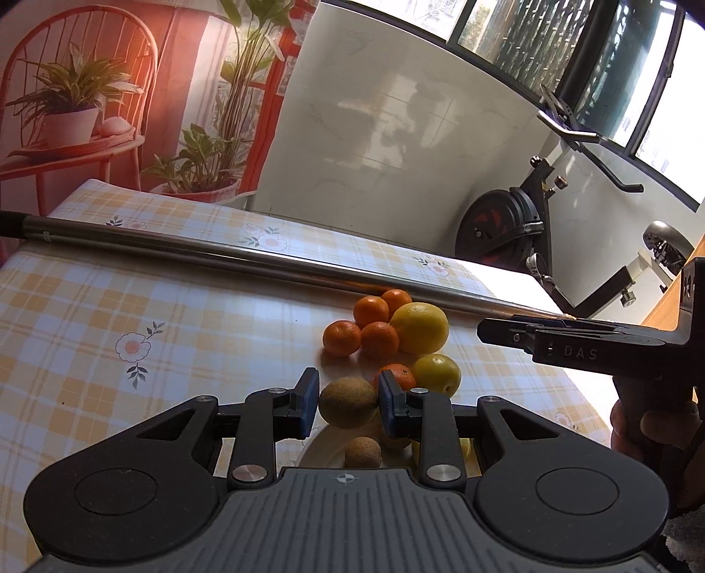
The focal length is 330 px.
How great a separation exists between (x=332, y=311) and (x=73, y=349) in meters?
0.260

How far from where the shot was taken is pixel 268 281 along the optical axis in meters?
0.352

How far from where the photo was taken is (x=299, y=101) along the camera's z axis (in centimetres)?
113.5

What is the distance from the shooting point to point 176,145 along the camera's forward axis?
762 mm

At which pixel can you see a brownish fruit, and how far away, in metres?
[348, 402], 0.136 metres

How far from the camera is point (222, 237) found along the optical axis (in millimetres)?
385

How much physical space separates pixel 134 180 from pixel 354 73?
918mm

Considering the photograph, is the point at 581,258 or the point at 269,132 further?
the point at 581,258

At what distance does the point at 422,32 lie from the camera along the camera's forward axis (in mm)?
1069

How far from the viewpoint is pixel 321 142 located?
4.182 feet

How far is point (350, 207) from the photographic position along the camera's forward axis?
1519mm

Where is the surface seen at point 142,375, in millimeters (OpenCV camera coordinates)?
(-158, 60, 215)

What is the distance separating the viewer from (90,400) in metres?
0.179

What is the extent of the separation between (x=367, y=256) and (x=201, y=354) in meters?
0.286

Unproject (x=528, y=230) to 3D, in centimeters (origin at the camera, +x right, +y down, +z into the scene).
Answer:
(68.9, -25.6, 110.0)

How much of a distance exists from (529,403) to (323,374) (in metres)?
0.258

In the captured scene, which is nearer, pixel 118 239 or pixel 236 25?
pixel 118 239

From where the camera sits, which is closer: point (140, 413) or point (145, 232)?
point (140, 413)
